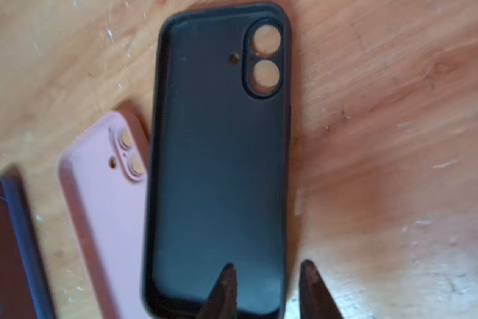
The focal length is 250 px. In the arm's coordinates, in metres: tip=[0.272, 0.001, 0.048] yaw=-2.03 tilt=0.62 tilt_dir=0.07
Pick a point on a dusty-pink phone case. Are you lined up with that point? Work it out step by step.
Dusty-pink phone case: at (102, 176)
Spot straight below the gripper: (295, 243)
Gap right in the picture ≈ -0.131 m
Gap up in the picture ≈ 0.027 m
Picture right, in the arm's axes = (cos(yaw), sin(yaw)) = (cos(-2.03), sin(-2.03)) = (-0.443, -0.896)
Picture up, in the arm's axes = (-sin(yaw), cos(yaw)) = (0.896, -0.443)
Move = gap right × picture right + gap up × picture up = -0.131 × (-0.443, -0.896) + 0.027 × (0.896, -0.443) = (0.082, 0.105) m
Target = tip + move = (0.272, 0.001) + (0.082, 0.105) = (0.354, 0.106) m
Length of the move = √(0.082² + 0.105²) = 0.133 m
Lined up (within 0.02 m)? 0.133 ≥ 0.02, so no
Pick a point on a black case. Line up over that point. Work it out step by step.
Black case: at (218, 179)
Spot straight below the gripper: (295, 243)
Gap right in the picture ≈ -0.041 m
Gap up in the picture ≈ 0.028 m
Picture right, in the arm's axes = (cos(yaw), sin(yaw)) = (cos(-2.03), sin(-2.03)) = (-0.443, -0.896)
Picture up, in the arm's axes = (-sin(yaw), cos(yaw)) = (0.896, -0.443)
Move = gap right × picture right + gap up × picture up = -0.041 × (-0.443, -0.896) + 0.028 × (0.896, -0.443) = (0.043, 0.024) m
Target = tip + move = (0.272, 0.001) + (0.043, 0.024) = (0.315, 0.025) m
Length of the move = √(0.043² + 0.024²) = 0.049 m
Lined up before the move (within 0.02 m)? 0.049 ≥ 0.02, so no
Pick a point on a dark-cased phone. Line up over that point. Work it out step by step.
Dark-cased phone: at (18, 312)
Spot straight below the gripper: (295, 243)
Gap right in the picture ≈ -0.209 m
Gap up in the picture ≈ -0.071 m
Picture right, in the arm's axes = (cos(yaw), sin(yaw)) = (cos(-2.03), sin(-2.03)) = (-0.443, -0.896)
Picture up, in the arm's axes = (-sin(yaw), cos(yaw)) = (0.896, -0.443)
Move = gap right × picture right + gap up × picture up = -0.209 × (-0.443, -0.896) + (-0.071) × (0.896, -0.443) = (0.029, 0.219) m
Target = tip + move = (0.272, 0.001) + (0.029, 0.219) = (0.301, 0.220) m
Length of the move = √(0.029² + 0.219²) = 0.221 m
Lined up before the move (within 0.02 m)? 0.221 ≥ 0.02, so no
